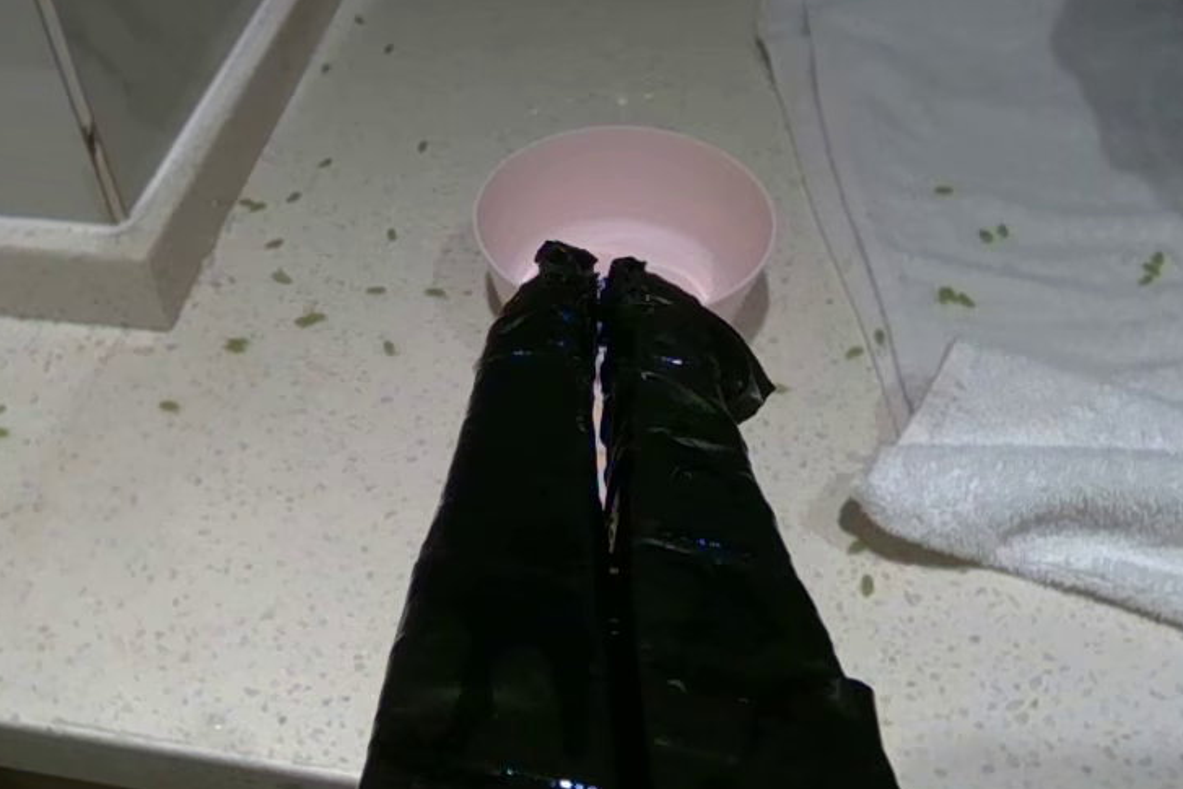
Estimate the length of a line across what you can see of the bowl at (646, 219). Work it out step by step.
Physical size: about 11.8 cm
Edges: (478, 204), (773, 231)
Size in pixels = sqrt((773 - 478)^2 + (231 - 204)^2) = 296 px
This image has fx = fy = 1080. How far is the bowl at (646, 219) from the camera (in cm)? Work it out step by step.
Depth = focal length * physical size / size in pixels = 1080 * 11.8 / 296 = 43.1 cm
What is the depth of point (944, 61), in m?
0.551
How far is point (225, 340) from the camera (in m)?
0.434
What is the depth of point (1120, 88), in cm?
52.7
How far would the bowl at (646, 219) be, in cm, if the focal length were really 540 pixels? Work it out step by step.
Depth = focal length * physical size / size in pixels = 540 * 11.8 / 296 = 21.5 cm
